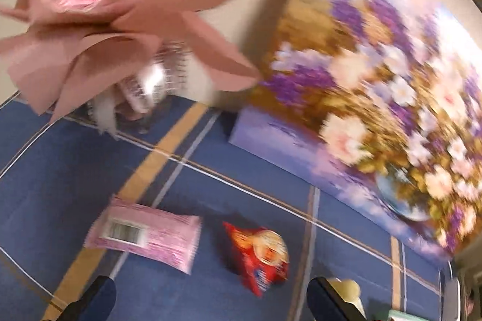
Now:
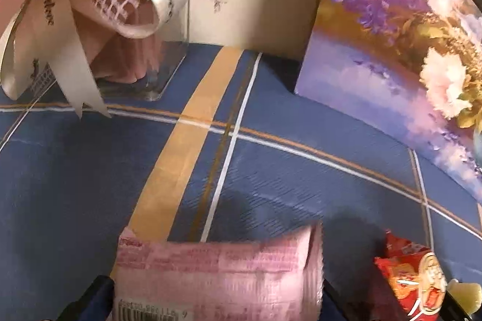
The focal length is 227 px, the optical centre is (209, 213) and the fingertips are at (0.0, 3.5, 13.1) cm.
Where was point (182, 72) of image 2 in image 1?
[165, 116]
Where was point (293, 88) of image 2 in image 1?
[228, 139]
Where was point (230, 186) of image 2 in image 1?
[173, 188]
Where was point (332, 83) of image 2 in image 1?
[255, 137]
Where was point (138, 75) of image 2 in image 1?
[137, 117]
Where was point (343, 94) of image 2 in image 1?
[262, 146]
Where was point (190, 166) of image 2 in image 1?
[153, 175]
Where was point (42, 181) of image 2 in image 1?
[69, 164]
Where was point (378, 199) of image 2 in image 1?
[265, 211]
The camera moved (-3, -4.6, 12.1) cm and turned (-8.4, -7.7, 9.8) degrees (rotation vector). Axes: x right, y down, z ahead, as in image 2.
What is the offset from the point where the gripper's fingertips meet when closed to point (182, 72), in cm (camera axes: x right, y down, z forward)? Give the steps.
In image 1: (165, 116)
Lens distortion: too large to triangulate
Depth by eye ≈ 19.1 cm
Right of the camera ≈ -2.7 cm
Down from the camera ≈ -13.9 cm
From the fingertips = (right, down, depth) − fingertips = (-2.7, -13.9, 19.1) − (0.0, 3.5, 13.1) = (-2.7, -17.4, 6.0) cm
Between the fingers? no
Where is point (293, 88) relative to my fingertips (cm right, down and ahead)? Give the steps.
In image 1: (228, 139)
Lens distortion: too large to triangulate
Depth by eye ≈ 18.8 cm
Right of the camera ≈ 8.2 cm
Down from the camera ≈ -12.3 cm
From the fingertips = (right, down, depth) − fingertips = (8.2, -12.3, 18.8) − (0.0, 3.5, 13.1) = (8.2, -15.8, 5.7) cm
Between the fingers? no
